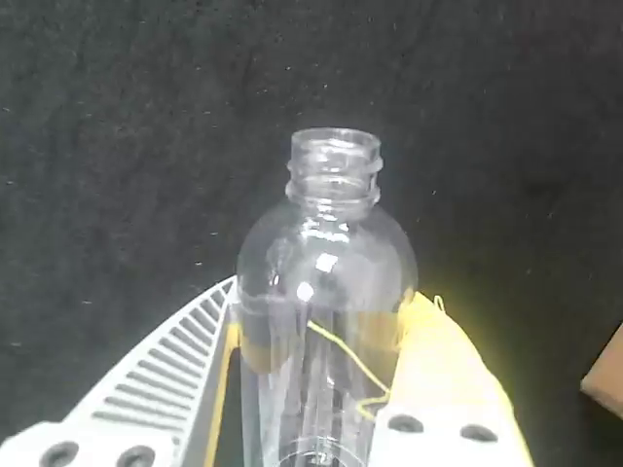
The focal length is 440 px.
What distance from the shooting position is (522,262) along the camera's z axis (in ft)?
0.574

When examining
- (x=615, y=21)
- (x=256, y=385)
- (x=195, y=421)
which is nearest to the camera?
(x=195, y=421)

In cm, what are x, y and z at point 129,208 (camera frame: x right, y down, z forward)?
(-6.6, -0.7, 17.1)

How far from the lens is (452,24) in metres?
0.168

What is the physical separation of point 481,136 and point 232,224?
0.335ft

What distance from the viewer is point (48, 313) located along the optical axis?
174 mm

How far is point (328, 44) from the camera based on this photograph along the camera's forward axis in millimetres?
168

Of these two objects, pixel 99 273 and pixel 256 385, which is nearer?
pixel 256 385

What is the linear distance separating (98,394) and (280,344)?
0.040 metres

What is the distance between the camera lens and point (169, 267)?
6.82 inches

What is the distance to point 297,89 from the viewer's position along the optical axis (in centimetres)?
16.9

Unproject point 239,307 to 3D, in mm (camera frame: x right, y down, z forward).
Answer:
(-16, 21, 113)

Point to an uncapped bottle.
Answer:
(326, 282)

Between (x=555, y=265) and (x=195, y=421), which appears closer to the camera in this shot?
(x=195, y=421)

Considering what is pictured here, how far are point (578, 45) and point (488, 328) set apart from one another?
115mm

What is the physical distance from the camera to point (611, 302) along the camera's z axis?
177mm

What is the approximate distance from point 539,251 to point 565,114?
0.054m

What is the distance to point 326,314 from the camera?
100mm
